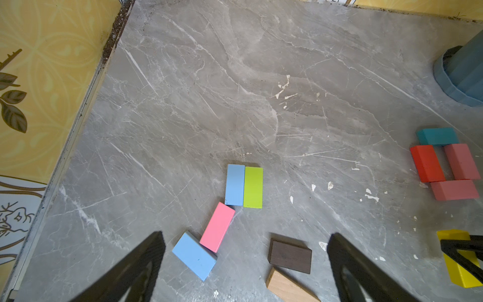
**Which piece, left or right, would the light blue block at column 192, row 253 land in if the picture were sliced top to bottom at a point between the red block at column 430, row 171 and the light blue block at column 192, row 253?**
left

**Drawing a vertical line through the red block at column 430, row 171, how many of the light blue block at column 192, row 253 and the red block at column 430, row 171 lie strictly to its right in the picture: one or none?**
none

